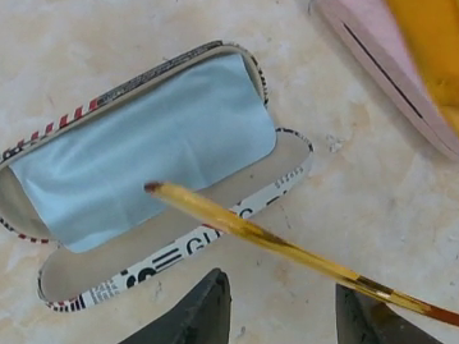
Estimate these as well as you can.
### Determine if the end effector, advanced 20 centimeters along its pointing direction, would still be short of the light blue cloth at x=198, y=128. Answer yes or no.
no

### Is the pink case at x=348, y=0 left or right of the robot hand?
right

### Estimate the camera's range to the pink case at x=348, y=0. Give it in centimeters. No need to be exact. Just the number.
30

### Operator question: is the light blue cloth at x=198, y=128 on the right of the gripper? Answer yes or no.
no

